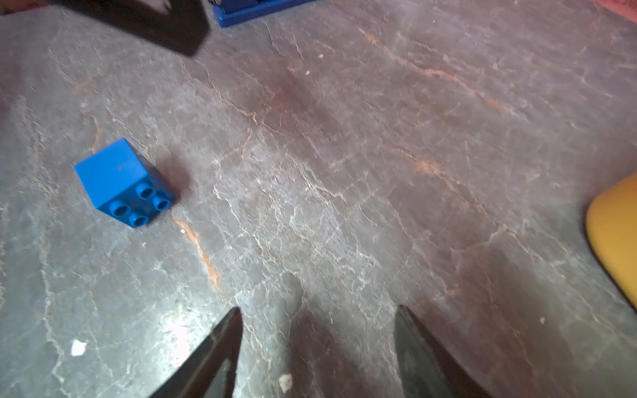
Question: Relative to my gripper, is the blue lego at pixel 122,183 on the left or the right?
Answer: Left.

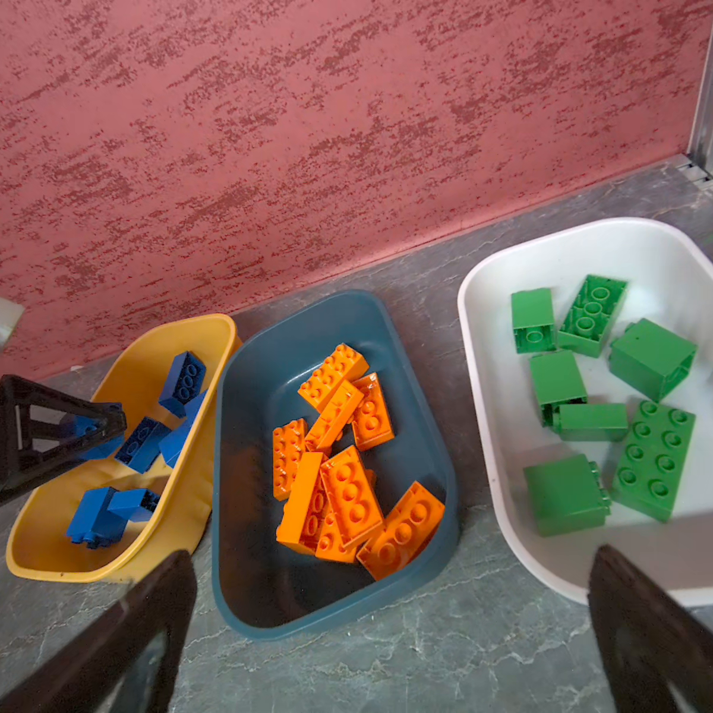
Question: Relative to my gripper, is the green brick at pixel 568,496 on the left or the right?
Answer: Right.

